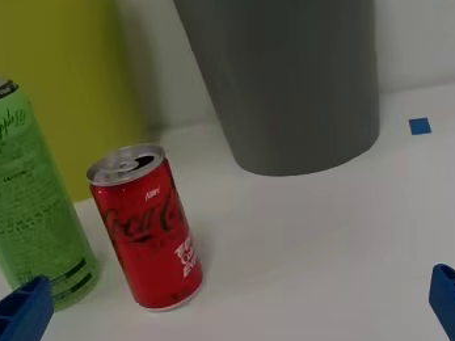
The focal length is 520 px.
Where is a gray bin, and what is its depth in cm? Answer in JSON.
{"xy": [283, 34], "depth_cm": 42.3}
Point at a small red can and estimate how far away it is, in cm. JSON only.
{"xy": [139, 203], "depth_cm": 31.8}
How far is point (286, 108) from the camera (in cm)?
45.5
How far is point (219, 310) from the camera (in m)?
0.34
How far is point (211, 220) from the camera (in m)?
0.45
